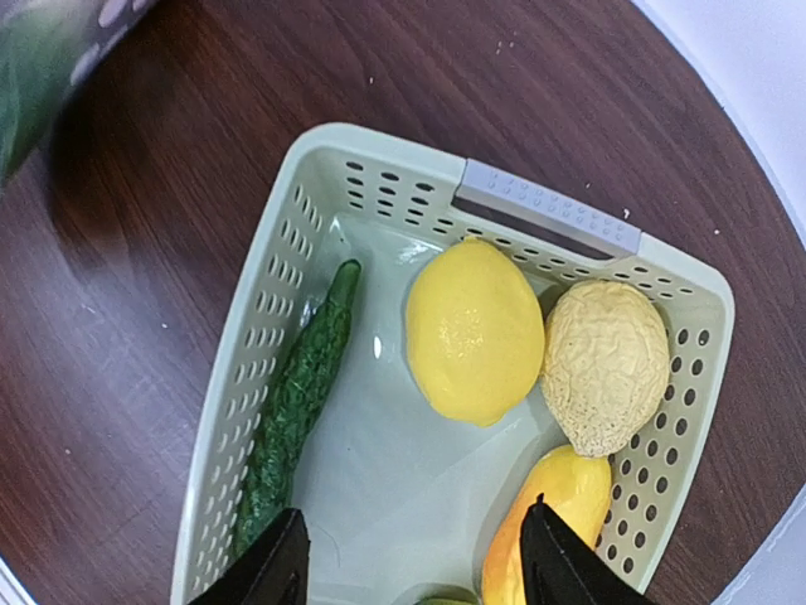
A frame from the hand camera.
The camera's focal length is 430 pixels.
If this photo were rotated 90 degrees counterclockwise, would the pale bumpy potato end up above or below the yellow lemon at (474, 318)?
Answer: above
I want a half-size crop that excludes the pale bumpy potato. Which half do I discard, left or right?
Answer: right
